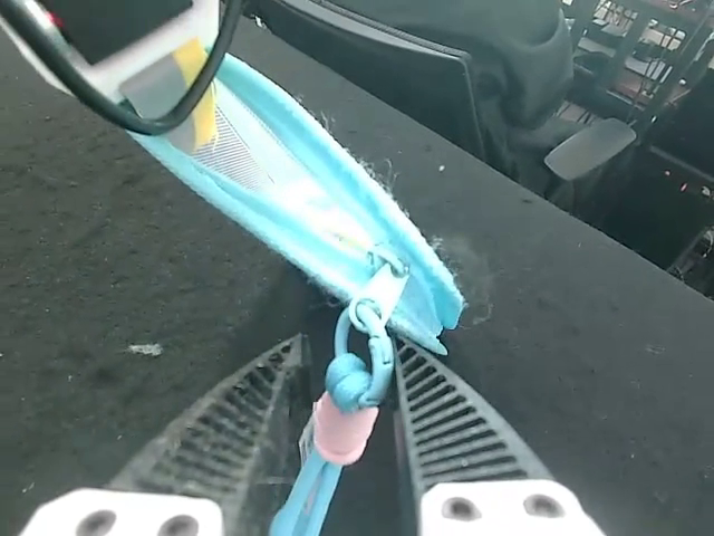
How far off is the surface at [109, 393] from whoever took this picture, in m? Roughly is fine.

0.25 metres

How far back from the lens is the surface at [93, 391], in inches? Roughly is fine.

10 inches

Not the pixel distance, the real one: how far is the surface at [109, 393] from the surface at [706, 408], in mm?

336 millimetres

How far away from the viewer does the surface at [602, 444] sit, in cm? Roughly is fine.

27 centimetres

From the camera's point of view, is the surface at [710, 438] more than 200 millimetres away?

yep

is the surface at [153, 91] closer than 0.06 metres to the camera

nope

